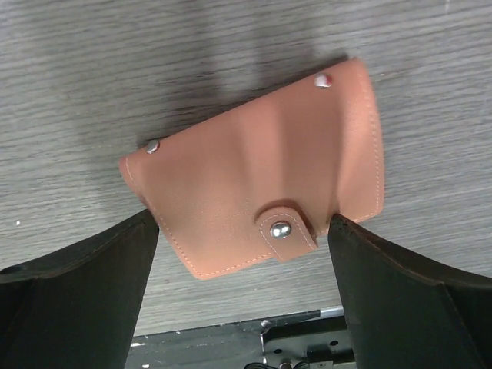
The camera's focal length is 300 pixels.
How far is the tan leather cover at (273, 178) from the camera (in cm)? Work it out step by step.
Physical span ≈ 10.5 cm
Endpoints: (161, 227), (380, 133)
Span in pixels = √((380 - 161)² + (227 - 133)²) = 238 px
Depth = focal length × physical span / span in pixels = 300 × 10.5 / 238 = 13.2 cm
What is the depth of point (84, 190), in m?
0.147
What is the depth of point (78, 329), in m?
0.081
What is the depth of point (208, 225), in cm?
14.1
